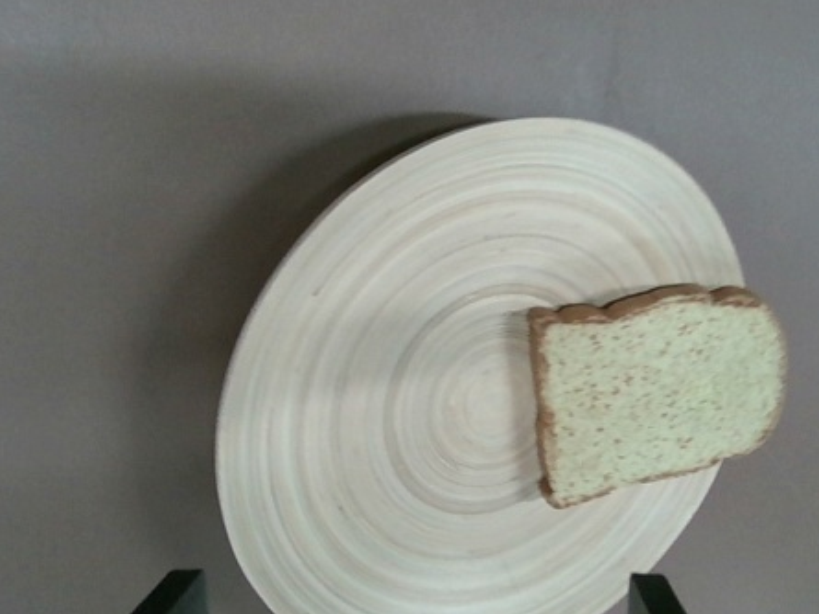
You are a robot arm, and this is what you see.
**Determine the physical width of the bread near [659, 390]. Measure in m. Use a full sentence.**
From the image, the width of the bread near [659, 390] is estimated at 0.148 m.

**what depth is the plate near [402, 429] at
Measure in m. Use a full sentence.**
Judging by eye, the plate near [402, 429] is 0.369 m from the camera.

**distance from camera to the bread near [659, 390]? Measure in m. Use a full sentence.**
The camera is separated from the bread near [659, 390] by 0.399 m.

